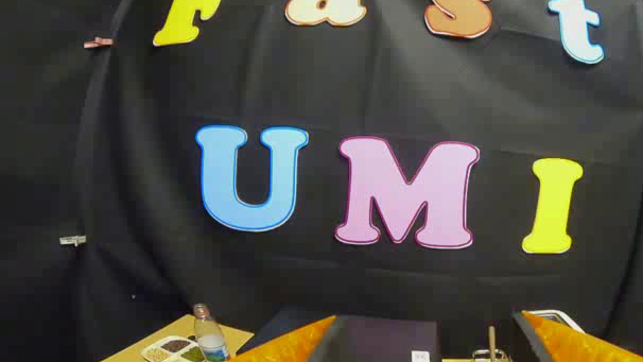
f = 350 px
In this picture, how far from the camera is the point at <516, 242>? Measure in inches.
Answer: roughly 30.7 inches
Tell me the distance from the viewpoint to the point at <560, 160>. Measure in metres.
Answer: roughly 0.754 metres
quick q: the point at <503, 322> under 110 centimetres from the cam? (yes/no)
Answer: yes
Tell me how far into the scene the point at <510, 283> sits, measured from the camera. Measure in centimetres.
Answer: roughly 78.3 centimetres
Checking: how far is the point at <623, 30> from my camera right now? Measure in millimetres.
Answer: roughly 705 millimetres
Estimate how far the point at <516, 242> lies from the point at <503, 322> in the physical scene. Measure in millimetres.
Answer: roughly 269 millimetres
